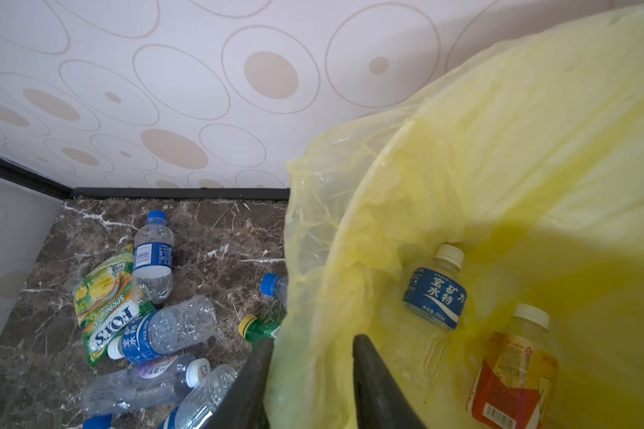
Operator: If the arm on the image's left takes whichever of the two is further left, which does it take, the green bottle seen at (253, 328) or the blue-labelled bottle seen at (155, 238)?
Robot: the blue-labelled bottle
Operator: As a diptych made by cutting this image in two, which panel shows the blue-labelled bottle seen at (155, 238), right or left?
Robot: left
